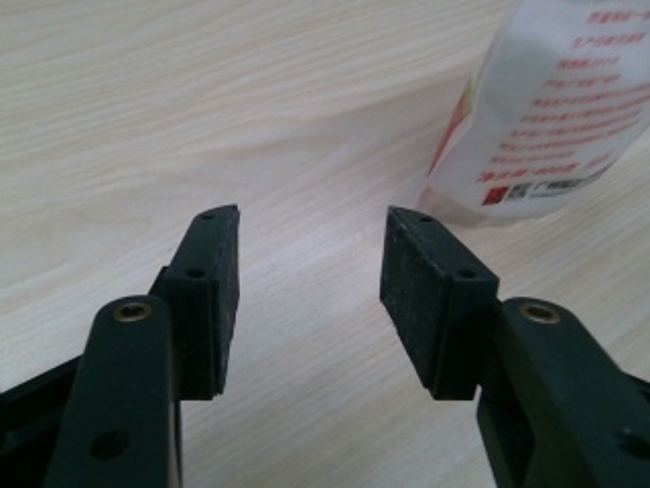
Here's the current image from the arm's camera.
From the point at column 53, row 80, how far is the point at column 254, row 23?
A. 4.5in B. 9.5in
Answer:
A. 4.5in
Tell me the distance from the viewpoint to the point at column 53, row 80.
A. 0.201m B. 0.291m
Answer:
A. 0.201m
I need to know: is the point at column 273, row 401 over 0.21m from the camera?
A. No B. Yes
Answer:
A. No
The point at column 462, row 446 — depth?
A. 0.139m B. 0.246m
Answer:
A. 0.139m
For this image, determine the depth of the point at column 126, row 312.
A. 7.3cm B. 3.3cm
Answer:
A. 7.3cm
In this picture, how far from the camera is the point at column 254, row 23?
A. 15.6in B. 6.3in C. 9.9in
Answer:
C. 9.9in
